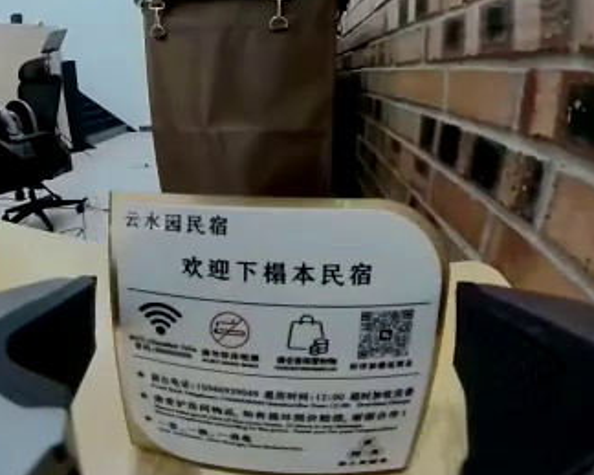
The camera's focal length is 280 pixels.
What's the depth to the spot at pixel (114, 107), in mm?

3631 millimetres

Measured from the camera, is the spot at pixel (495, 87) farther than the spot at pixel (131, 35)? Yes or no?

no

Estimate the camera's range to the spot at pixel (420, 55). Use mm.

312 millimetres

What depth does the camera see the spot at pixel (330, 59) at, in mm?

398 millimetres

I'd like the distance from the camera to the spot at pixel (83, 189). Use mm.

1950 millimetres

Give the depth of the spot at pixel (46, 101) relative to the camera. Use mm.

1194 millimetres

Please estimate how far the spot at pixel (131, 35) lies from the spot at pixel (114, 107). Use mm.

1232 millimetres

